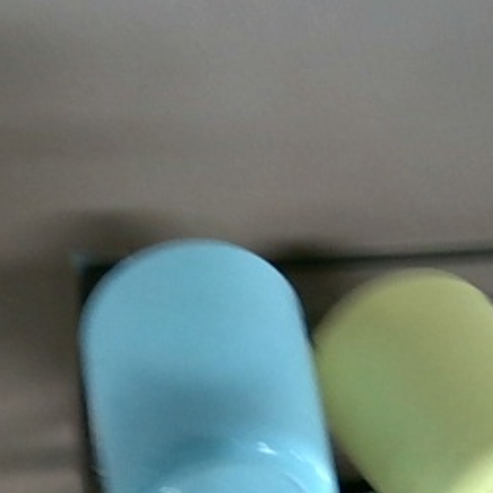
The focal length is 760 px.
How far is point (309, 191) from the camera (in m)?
0.343
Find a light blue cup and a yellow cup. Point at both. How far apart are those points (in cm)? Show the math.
Light blue cup: at (199, 409), depth ≈ 20.2 cm
Yellow cup: at (464, 431), depth ≈ 21.4 cm
Difference in the image plane ≈ 7.6 cm
Depth difference = 21.4 - 20.2 = 1.2 cm
Straight-line distance = √(difference in the image plane² + depth difference²) = √(7.6² + 1.2²) = 7.7 cm
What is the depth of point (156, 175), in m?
0.329
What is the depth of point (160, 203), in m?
0.333
